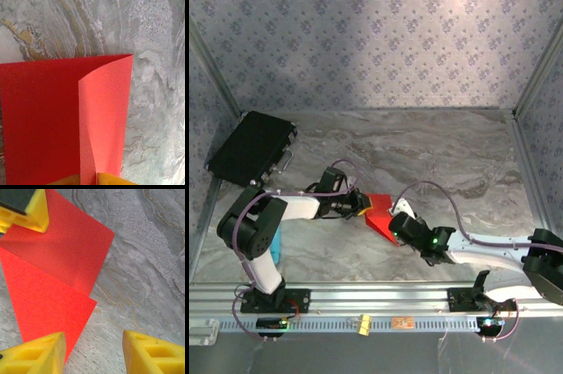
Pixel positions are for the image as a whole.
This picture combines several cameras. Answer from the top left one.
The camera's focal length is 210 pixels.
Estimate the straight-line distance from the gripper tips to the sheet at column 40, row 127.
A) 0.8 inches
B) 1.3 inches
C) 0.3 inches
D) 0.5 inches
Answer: B
